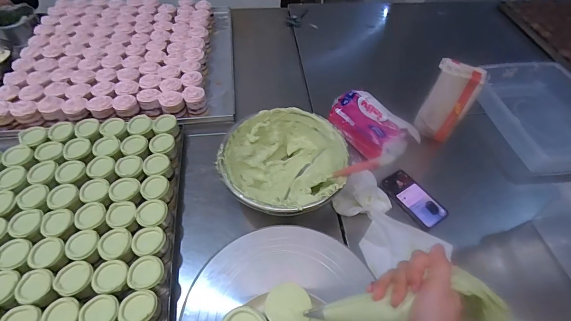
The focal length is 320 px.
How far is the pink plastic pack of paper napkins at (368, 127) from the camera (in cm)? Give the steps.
Edges: (339, 96), (401, 153)
Real size across the view ≈ 21.5 cm
Apparent size = √((401 - 339)² + (153 - 96)²) = 84 px
Distance = focal length · real size / apparent size = 320 · 21.5 / 84 = 81.9 cm
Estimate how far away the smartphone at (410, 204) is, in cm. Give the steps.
Edges: (388, 175), (438, 223)
Real size across the view ≈ 15.7 cm
Apparent size = √((438 - 388)² + (223 - 175)²) = 69 px
Distance = focal length · real size / apparent size = 320 · 15.7 / 69 = 72.8 cm
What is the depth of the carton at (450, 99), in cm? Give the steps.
Edges: (466, 64), (432, 138)
Real size across the view ≈ 20.1 cm
Apparent size = √((466 - 432)² + (138 - 64)²) = 81 px
Distance = focal length · real size / apparent size = 320 · 20.1 / 81 = 79.4 cm
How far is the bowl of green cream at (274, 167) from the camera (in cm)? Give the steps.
Edges: (216, 161), (348, 161)
Real size across the view ≈ 28.9 cm
Apparent size = 348 - 216 = 132 px
Distance = focal length · real size / apparent size = 320 · 28.9 / 132 = 70.1 cm
